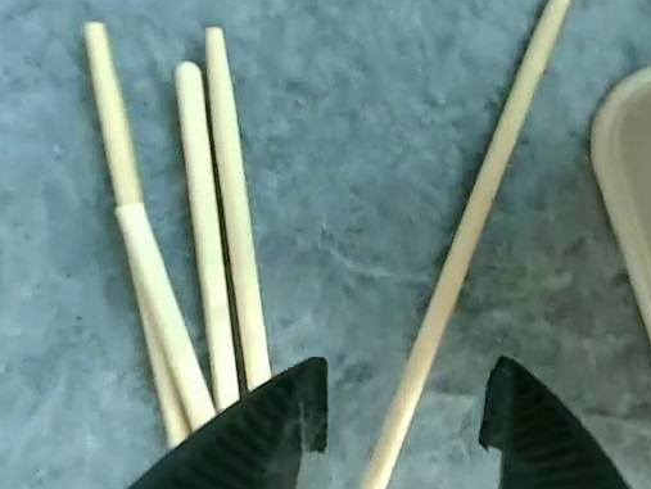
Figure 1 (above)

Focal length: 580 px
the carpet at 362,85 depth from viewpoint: 0.141 meters
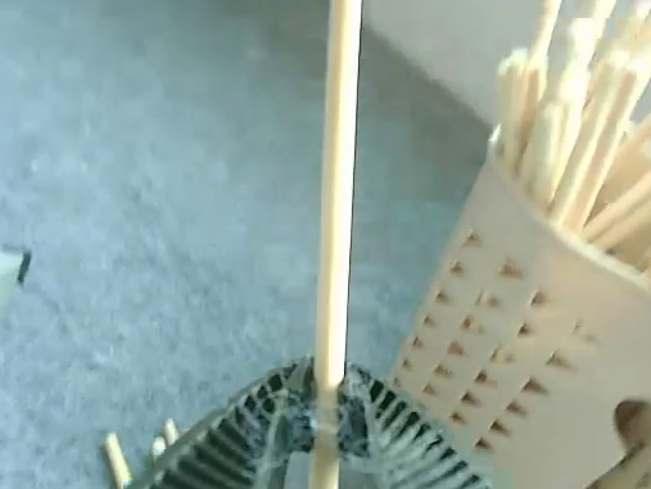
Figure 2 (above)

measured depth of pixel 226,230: 0.356 meters
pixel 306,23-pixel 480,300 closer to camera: pixel 480,300
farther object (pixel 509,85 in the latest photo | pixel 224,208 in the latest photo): pixel 224,208 in the latest photo
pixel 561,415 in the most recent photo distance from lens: 0.198 meters
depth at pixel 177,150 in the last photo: 0.396 meters
